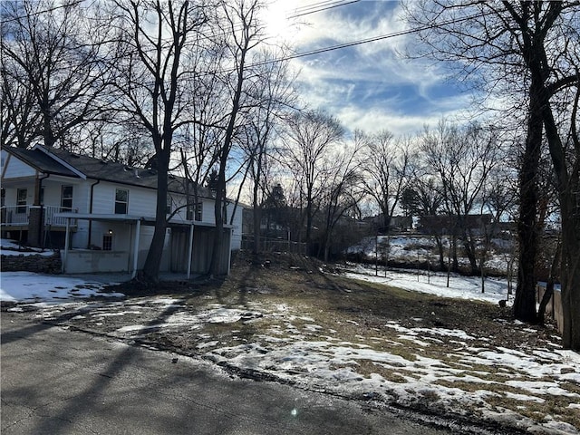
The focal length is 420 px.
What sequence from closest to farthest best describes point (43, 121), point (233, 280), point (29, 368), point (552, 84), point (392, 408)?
point (392, 408)
point (29, 368)
point (552, 84)
point (233, 280)
point (43, 121)

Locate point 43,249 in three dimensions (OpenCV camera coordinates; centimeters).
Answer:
(-1005, 131, 1711)

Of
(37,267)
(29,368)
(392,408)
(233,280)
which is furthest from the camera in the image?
(233,280)

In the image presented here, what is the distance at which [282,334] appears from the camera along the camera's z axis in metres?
7.51

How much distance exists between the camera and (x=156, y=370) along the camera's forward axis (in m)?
5.29

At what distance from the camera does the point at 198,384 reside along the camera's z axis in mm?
4785

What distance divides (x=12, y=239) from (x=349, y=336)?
788 inches

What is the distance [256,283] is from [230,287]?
9.61 ft

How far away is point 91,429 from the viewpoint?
3.52 metres

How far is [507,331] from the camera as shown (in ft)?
36.6

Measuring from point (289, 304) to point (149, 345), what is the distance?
6798 mm

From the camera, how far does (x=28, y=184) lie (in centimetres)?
2289

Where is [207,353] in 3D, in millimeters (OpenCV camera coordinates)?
(-1190, 1978, 6102)

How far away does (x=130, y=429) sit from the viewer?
3561 mm

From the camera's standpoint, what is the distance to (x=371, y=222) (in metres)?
60.3

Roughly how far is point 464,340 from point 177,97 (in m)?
13.4

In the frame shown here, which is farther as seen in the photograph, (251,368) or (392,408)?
(251,368)

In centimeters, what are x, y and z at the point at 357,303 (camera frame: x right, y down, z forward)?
(243, 308, 1514)

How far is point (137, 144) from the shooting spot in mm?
32406

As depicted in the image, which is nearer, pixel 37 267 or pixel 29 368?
pixel 29 368

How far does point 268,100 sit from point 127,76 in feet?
25.4

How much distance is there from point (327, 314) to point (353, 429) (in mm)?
7387

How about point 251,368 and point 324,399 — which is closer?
point 324,399
